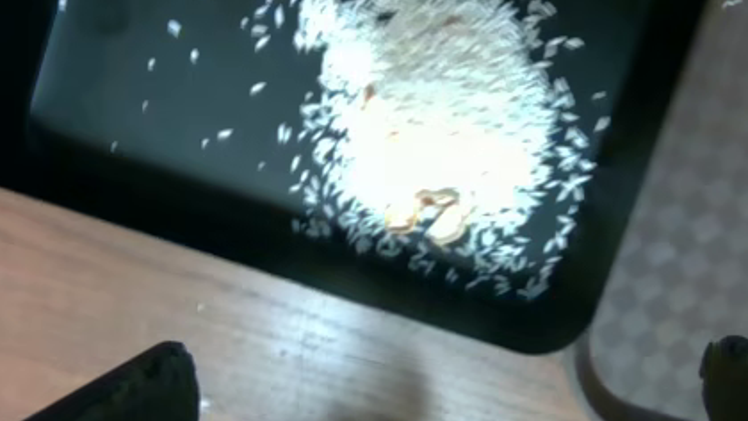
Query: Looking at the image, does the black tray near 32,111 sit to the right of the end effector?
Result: no
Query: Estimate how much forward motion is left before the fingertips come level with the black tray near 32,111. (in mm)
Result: 170
